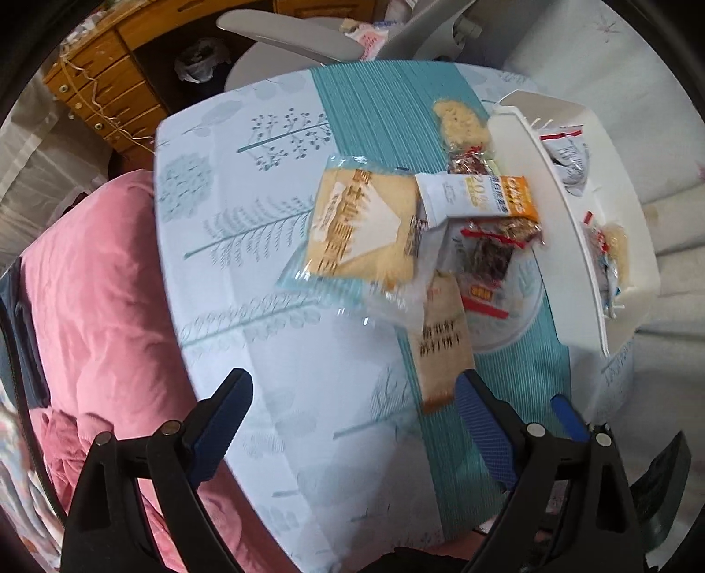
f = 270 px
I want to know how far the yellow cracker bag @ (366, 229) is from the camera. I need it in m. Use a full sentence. Along the camera's viewing axis, the yellow cracker bag @ (366, 229) is 0.23m out.
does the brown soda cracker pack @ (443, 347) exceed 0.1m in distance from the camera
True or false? true
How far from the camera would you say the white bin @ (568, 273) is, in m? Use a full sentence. From the viewpoint of this photo, the white bin @ (568, 273) is 0.23m away.
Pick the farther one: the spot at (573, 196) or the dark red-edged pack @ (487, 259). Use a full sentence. From the camera's viewpoint, the farther of the spot at (573, 196) and the dark red-edged pack @ (487, 259) is the spot at (573, 196).
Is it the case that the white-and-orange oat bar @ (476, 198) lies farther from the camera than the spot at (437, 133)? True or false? false
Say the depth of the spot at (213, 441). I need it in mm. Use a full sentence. The spot at (213, 441) sits 75mm from the camera.
